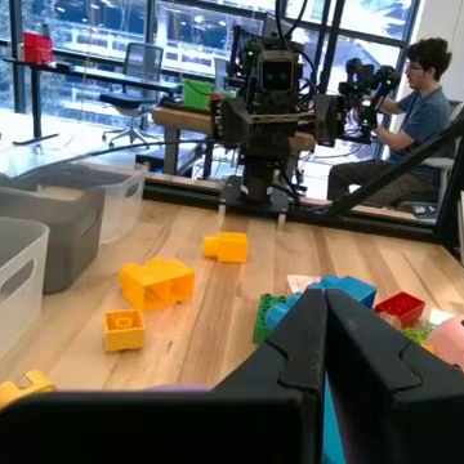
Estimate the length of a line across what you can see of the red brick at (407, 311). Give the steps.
True size ≈ 4.3 cm
Endpoints: (388, 299), (419, 319)
Size in the image = √((419 - 388)² + (319 - 299)²) = 37 px
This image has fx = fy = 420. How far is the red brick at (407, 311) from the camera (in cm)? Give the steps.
Distance from the camera = focal length × true size / size in the image = 420 × 4.3 / 37 = 48.8 cm
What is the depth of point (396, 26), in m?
3.716
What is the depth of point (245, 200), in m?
0.751
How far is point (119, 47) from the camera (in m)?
3.867
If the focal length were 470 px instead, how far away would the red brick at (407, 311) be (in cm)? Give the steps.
Distance from the camera = focal length × true size / size in the image = 470 × 4.3 / 37 = 54.6 cm
